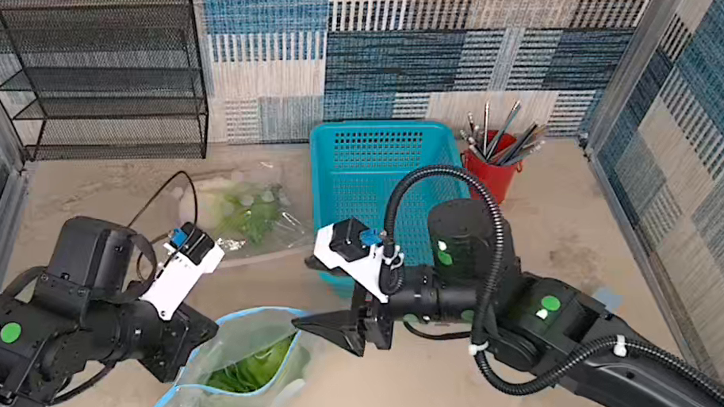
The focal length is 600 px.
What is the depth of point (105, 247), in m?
0.516
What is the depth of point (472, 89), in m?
1.178
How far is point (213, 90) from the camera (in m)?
1.162
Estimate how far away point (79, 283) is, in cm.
49.8
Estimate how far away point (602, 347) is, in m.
0.490
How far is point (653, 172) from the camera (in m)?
1.078
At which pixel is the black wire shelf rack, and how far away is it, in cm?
(72, 63), 110.9 cm
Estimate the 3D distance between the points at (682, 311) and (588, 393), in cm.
66.5
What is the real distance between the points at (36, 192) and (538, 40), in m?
0.998
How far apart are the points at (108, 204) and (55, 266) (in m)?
0.661
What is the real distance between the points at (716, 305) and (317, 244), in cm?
73.9
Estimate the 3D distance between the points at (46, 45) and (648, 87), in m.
1.087
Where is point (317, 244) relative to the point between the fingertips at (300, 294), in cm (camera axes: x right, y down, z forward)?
1.3, -6.1, -8.9
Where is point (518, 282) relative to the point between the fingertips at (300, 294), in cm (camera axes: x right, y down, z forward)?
19.9, -2.8, -10.7
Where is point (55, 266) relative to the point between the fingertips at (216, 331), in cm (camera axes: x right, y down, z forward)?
-11.5, -9.2, -17.7
